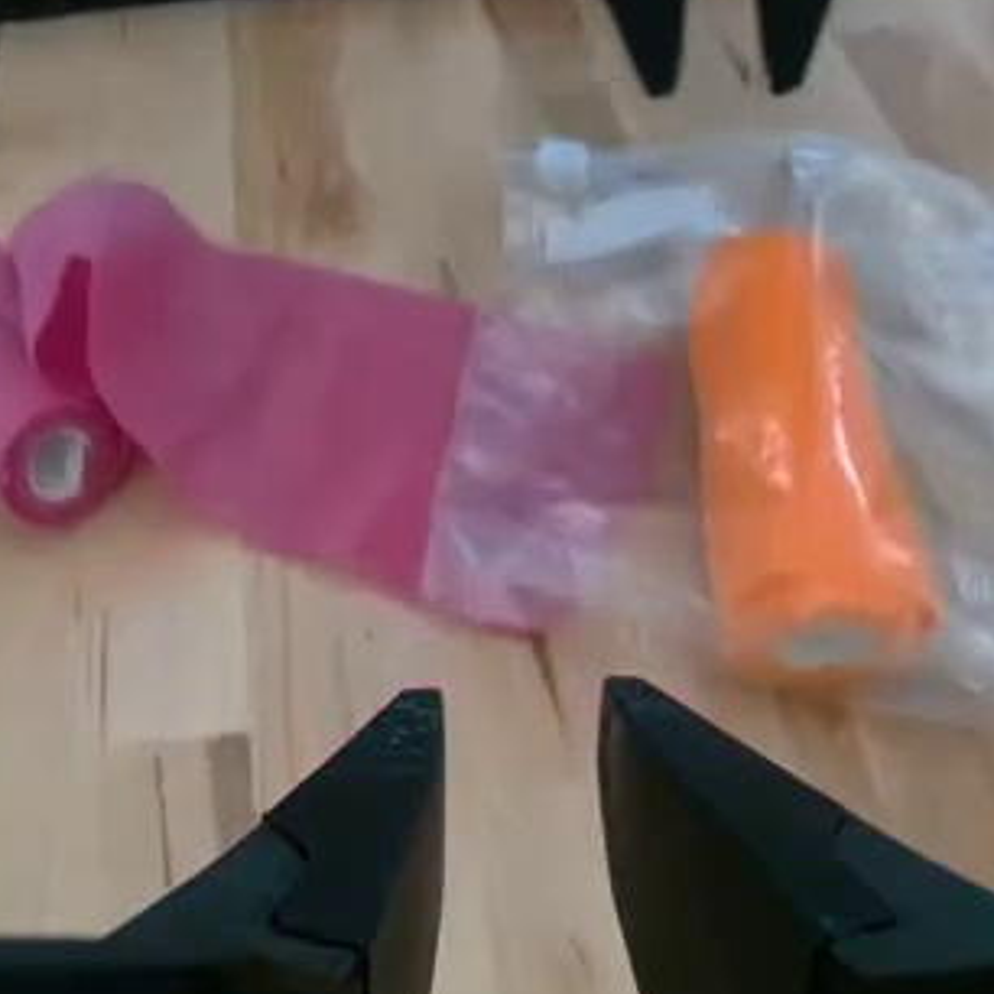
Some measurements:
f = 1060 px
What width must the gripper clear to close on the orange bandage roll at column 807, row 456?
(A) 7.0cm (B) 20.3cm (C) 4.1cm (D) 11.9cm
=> C
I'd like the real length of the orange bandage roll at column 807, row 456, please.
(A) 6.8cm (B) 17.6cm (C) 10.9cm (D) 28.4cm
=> C
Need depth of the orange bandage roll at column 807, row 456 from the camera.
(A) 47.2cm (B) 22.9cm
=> B
